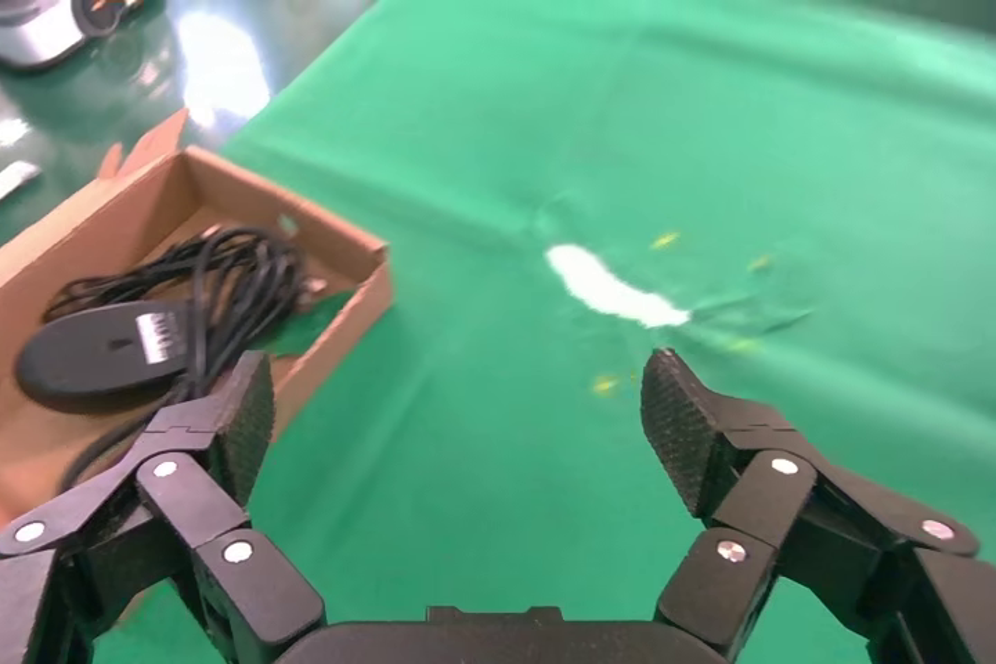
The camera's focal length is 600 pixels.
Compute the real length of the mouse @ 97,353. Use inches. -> Approximately 3.6 in.
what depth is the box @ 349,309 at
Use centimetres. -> Close to 34.2 cm.
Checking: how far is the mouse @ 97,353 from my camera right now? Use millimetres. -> I'd estimate 336 mm.
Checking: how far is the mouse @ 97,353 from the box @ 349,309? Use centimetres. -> Somewhere around 14.3 cm.
